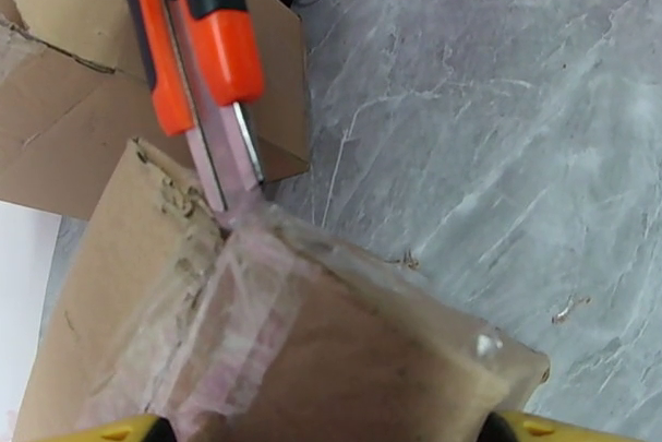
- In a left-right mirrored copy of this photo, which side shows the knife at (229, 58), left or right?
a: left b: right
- b: right
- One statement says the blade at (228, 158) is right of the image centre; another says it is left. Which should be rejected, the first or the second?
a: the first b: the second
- a: the first
